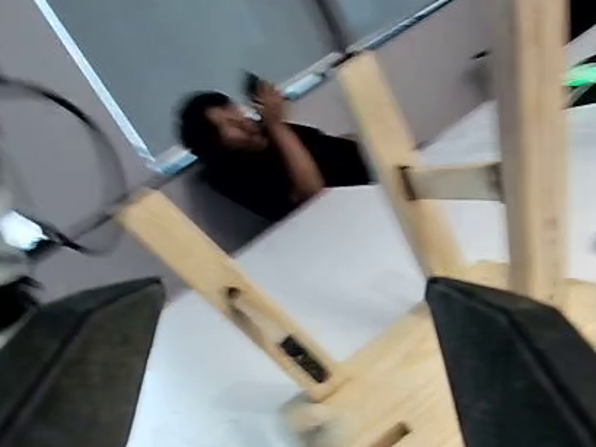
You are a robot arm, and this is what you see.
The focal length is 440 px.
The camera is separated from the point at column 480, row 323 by 0.077 metres.
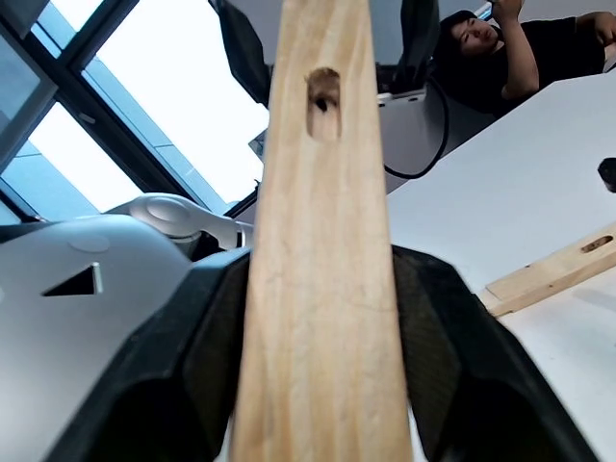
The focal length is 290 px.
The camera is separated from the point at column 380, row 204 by 0.084 metres.
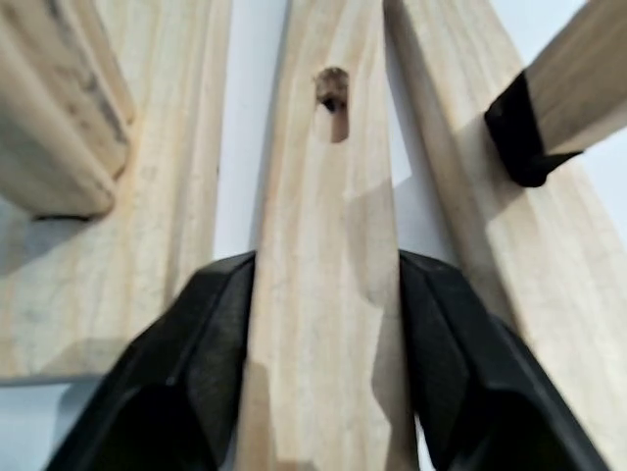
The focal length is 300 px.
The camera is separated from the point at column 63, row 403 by 0.085 metres.
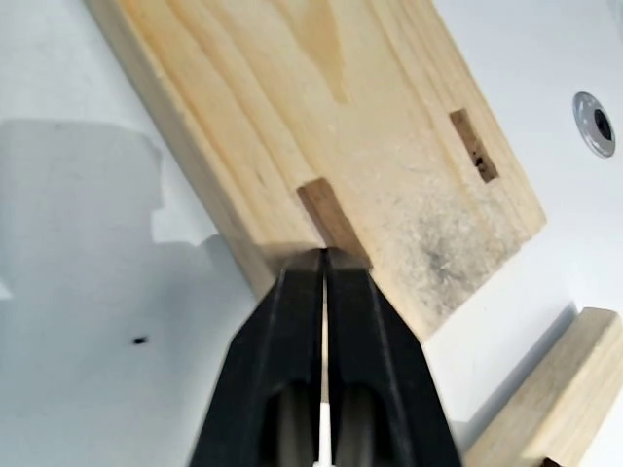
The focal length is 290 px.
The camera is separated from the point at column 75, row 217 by 0.097 metres.
